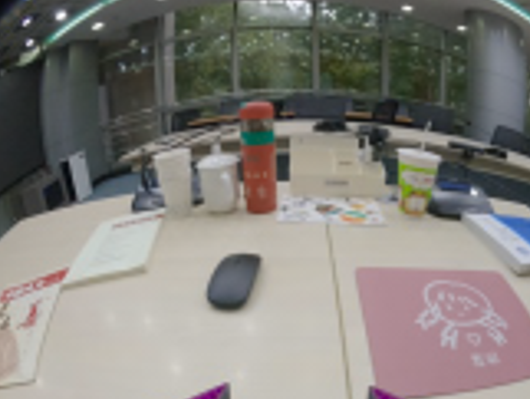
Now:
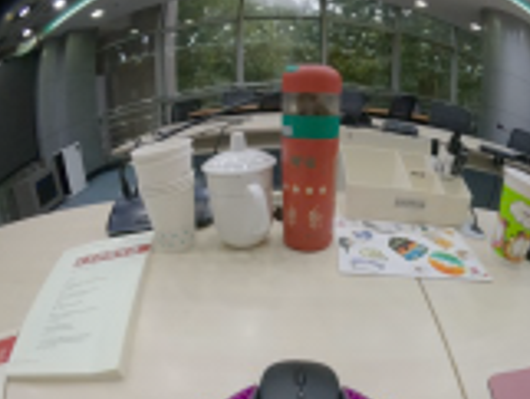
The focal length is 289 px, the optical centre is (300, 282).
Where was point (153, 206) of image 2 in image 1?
[166, 189]
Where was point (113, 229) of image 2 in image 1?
[136, 207]
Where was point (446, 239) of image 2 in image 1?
[361, 204]
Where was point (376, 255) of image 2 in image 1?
[303, 213]
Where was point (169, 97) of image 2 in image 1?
[169, 106]
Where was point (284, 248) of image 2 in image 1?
[246, 213]
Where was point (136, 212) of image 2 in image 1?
[152, 197]
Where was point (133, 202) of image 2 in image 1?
[149, 191]
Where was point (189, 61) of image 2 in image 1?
[187, 69]
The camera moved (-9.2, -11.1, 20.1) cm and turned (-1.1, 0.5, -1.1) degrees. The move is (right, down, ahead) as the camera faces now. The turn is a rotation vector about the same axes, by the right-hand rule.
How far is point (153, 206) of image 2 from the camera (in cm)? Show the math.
Match in image 1: (166, 189)
Lens distortion: too large to triangulate
Depth ≈ 31.6 cm
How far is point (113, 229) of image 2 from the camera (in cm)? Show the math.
Match in image 1: (136, 207)
Lens distortion: too large to triangulate
Depth ≈ 39.4 cm
